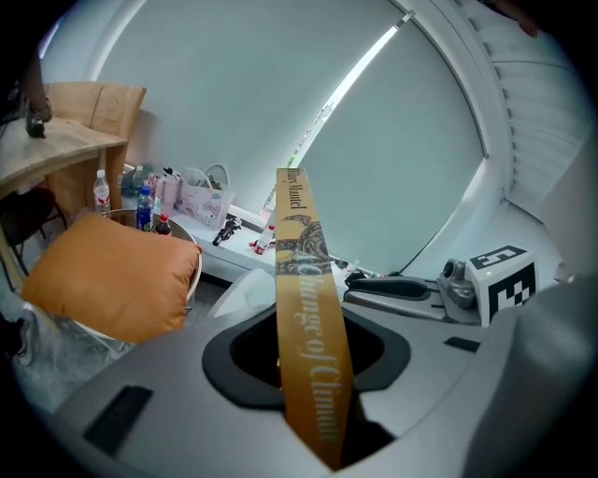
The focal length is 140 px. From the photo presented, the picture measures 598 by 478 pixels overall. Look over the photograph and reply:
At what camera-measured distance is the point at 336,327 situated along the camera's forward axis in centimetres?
7.0

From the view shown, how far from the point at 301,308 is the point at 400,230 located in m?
1.353

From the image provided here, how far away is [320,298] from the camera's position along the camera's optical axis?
0.265ft

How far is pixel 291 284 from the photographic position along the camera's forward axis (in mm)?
87

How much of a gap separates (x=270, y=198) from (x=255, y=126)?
0.439 metres

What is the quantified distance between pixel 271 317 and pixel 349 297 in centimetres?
9.7

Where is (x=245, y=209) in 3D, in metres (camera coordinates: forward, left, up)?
(0.895, 0.370, 0.185)

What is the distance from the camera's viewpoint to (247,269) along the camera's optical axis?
0.809 metres

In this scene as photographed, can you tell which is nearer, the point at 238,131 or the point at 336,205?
the point at 238,131

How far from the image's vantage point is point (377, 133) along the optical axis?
0.664 metres

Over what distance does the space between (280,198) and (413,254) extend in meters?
1.799

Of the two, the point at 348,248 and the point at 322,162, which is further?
the point at 348,248

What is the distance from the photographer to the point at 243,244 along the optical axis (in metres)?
0.809

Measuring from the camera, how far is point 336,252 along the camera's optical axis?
1.094 meters

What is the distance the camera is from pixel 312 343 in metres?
0.064

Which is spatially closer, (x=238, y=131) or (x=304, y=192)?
(x=304, y=192)

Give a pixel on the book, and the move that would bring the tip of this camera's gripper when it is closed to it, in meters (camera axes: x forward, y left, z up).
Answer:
(304, 307), offset (-0.032, 0.006, 0.012)

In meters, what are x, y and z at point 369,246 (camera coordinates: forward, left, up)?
(1.126, -0.582, -0.074)
